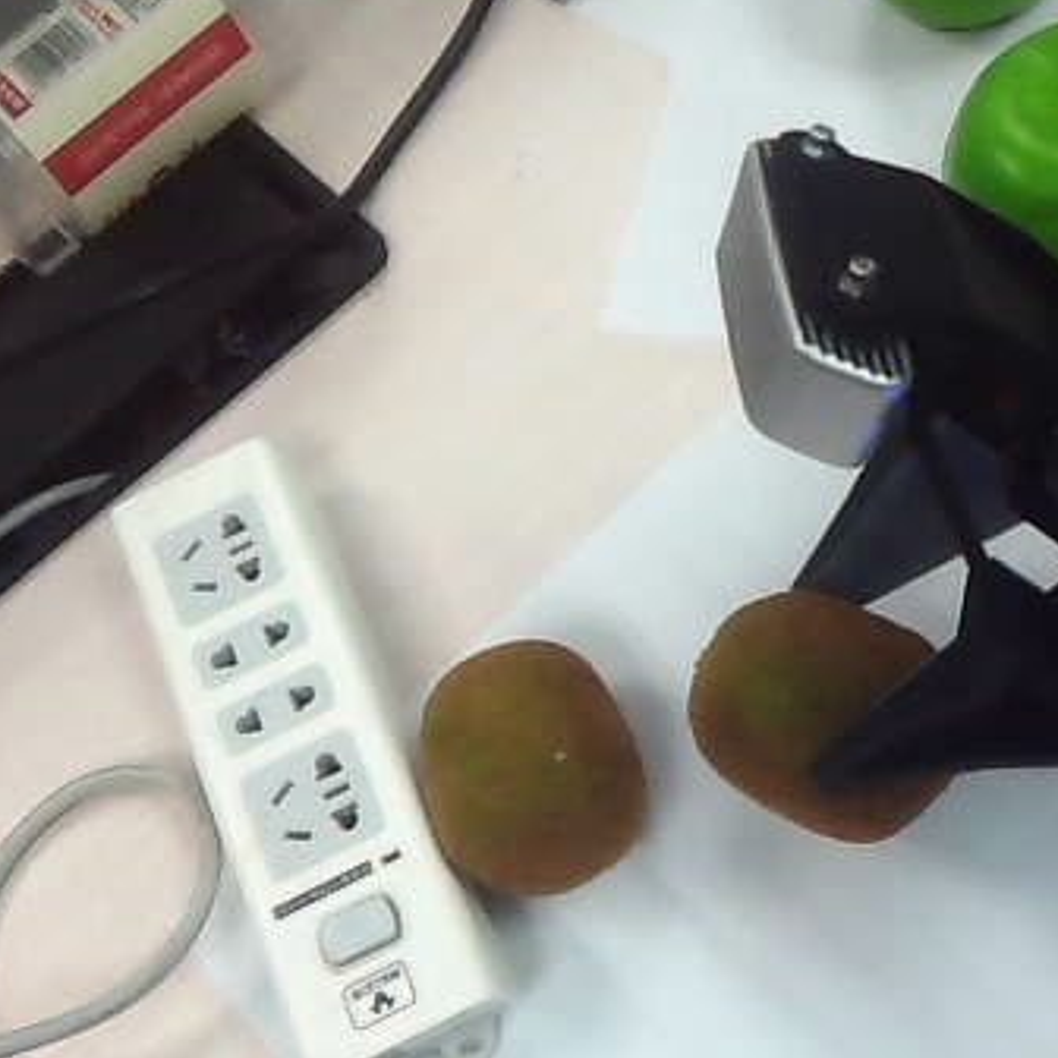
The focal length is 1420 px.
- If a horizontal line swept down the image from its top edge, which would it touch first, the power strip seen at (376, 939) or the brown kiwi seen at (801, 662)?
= the brown kiwi
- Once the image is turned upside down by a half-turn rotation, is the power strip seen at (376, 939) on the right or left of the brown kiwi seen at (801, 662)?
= right
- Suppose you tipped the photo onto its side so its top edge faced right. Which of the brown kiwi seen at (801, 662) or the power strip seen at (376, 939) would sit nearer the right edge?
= the brown kiwi
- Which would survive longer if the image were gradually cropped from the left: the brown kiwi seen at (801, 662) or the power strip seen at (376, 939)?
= the brown kiwi
